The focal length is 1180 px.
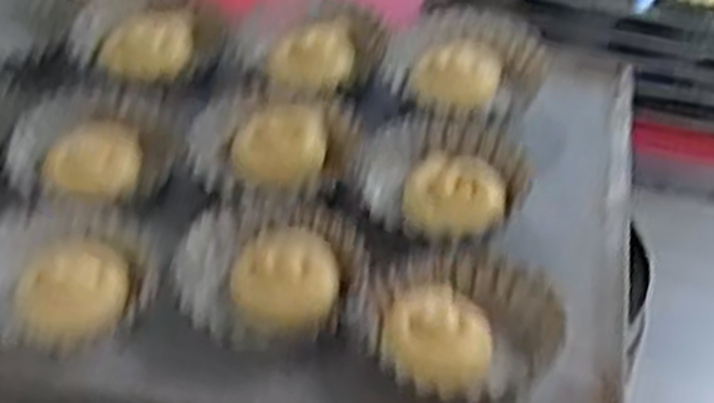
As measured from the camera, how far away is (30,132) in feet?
2.267

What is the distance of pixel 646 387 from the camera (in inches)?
30.33

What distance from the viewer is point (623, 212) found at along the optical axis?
27.07 inches

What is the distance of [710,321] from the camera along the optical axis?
80.7 cm

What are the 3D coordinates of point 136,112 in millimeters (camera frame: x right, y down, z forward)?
(-133, -54, 712)

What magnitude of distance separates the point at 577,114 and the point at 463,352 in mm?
226

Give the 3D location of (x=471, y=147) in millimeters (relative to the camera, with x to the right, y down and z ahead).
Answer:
(67, -32, 697)

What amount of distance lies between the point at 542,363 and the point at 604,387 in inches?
1.37

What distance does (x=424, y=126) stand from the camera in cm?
70.8

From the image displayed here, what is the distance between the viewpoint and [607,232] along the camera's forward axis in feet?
2.173

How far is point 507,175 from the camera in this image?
2.222ft

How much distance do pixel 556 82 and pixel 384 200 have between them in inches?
6.83

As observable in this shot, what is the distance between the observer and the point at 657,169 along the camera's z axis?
876 millimetres

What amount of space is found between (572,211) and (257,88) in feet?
0.714

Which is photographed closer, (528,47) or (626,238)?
(626,238)

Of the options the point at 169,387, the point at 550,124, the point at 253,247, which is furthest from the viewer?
the point at 550,124

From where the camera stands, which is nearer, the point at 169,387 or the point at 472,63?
the point at 169,387

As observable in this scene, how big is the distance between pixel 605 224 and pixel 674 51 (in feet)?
1.747

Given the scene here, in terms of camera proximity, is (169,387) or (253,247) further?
(253,247)

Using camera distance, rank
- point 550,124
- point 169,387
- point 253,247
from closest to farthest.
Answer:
1. point 169,387
2. point 253,247
3. point 550,124

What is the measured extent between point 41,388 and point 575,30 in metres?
0.738

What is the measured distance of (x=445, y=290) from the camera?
0.613 meters

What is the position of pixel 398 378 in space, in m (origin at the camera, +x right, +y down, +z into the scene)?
(0.019, 0.084, 0.558)
